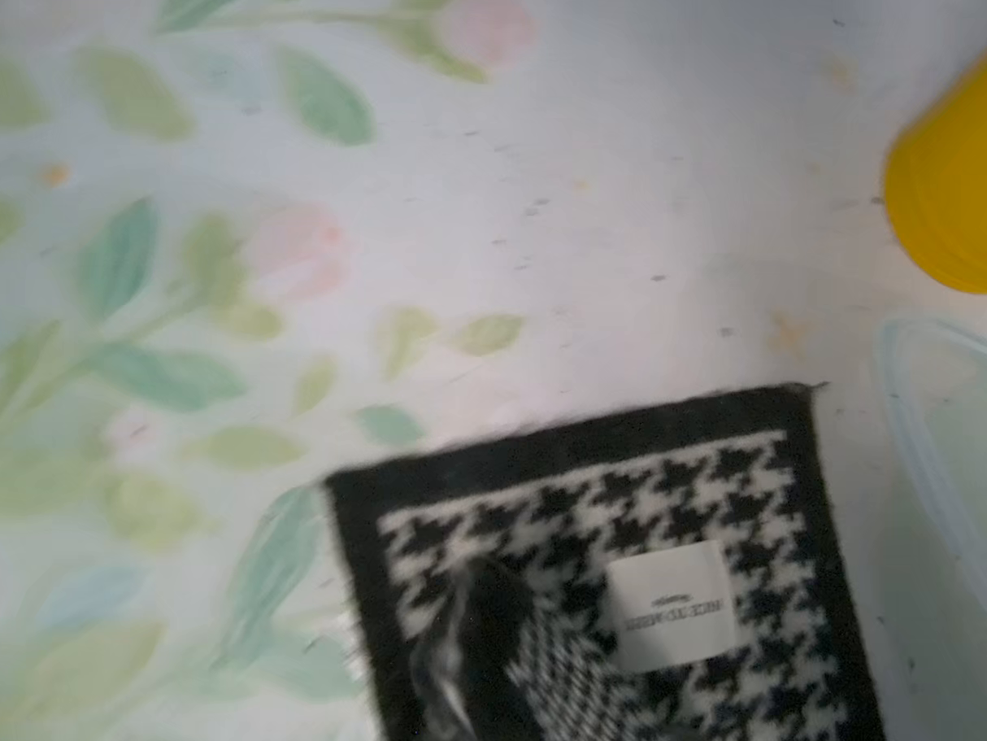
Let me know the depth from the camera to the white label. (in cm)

21.9

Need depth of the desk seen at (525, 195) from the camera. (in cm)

24.8

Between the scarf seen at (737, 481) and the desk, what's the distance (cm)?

15.1

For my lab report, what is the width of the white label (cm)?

5.1

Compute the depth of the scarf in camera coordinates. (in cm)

23.5

